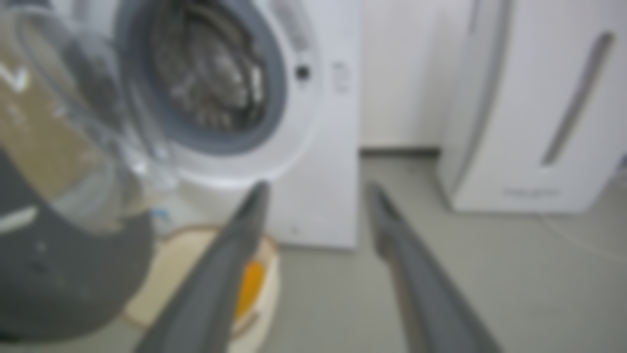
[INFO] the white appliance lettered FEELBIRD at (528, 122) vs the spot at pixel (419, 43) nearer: The white appliance lettered FEELBIRD at (528, 122).
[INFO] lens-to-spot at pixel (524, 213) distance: 69 cm.
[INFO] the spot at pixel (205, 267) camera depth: 7 cm.
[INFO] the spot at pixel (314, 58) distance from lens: 39 cm.
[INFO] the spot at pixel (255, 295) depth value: 55 cm.
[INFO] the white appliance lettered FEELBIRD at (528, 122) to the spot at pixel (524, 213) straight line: 31 cm.
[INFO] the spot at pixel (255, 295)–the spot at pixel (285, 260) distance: 14 cm.
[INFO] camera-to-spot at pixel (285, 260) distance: 67 cm.
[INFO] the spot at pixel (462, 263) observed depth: 61 cm.
